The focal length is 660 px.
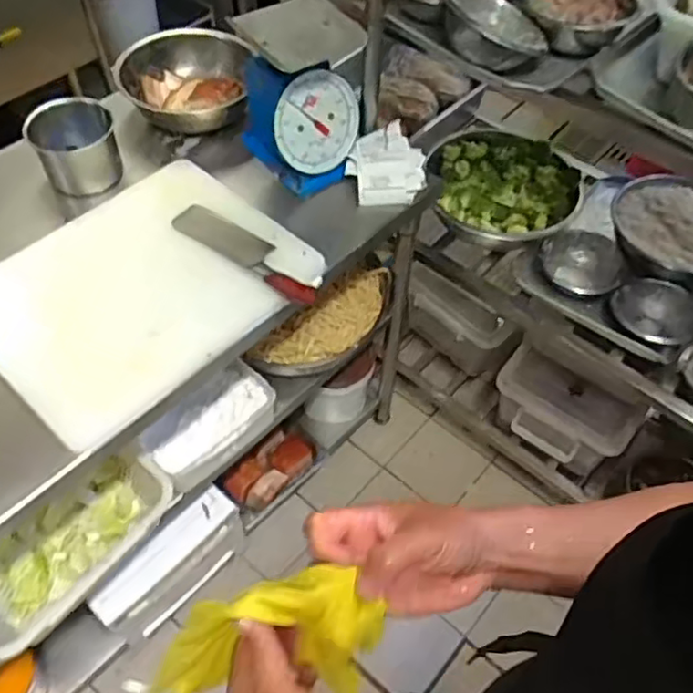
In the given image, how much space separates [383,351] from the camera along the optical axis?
170.5cm

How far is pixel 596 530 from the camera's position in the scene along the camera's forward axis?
497mm

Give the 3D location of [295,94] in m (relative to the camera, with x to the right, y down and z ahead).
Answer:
(-0.077, -0.386, 1.017)

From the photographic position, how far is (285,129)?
1014 mm

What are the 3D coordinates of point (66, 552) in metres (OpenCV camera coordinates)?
(-0.459, 0.337, 1.088)

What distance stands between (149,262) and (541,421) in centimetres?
92.6

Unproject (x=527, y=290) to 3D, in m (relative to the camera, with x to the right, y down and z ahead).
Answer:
(0.357, -0.111, 1.312)

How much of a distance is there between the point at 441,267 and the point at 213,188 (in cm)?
50.8

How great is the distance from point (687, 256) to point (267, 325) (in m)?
0.836

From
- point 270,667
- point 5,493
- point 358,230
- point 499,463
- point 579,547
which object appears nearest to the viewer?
point 270,667

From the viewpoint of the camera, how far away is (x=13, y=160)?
1.093 m

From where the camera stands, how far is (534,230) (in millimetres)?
1281

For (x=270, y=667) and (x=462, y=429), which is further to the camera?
(x=462, y=429)

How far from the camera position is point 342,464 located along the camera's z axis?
5.534ft

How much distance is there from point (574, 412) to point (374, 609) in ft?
3.635

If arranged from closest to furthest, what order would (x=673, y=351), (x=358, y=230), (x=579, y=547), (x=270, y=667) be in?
(x=270, y=667) < (x=579, y=547) < (x=358, y=230) < (x=673, y=351)

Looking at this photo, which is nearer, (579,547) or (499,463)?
(579,547)

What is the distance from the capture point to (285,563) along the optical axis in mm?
1521

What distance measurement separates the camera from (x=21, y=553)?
3.522ft

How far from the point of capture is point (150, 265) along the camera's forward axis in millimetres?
1000

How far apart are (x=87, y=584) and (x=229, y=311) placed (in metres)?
0.452

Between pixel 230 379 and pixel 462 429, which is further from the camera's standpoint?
pixel 462 429

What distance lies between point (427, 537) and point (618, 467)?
1.272 m
